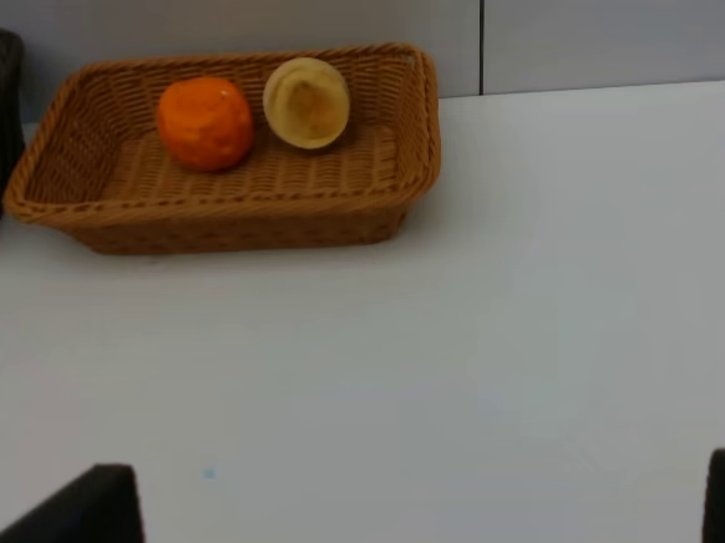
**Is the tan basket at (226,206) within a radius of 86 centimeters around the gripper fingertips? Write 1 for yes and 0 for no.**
1

